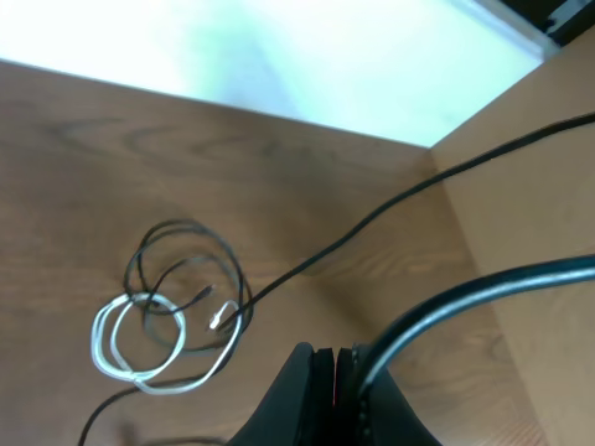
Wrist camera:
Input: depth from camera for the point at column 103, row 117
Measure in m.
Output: approximately 0.618 meters
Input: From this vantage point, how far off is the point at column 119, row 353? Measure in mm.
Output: approximately 495 millimeters
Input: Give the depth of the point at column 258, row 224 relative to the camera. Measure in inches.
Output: approximately 27.0 inches
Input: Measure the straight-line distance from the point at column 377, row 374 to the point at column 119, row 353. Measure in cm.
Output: approximately 49.3 centimeters
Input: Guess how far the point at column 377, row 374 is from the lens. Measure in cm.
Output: approximately 7.4 centimeters
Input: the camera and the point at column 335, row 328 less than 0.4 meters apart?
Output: no
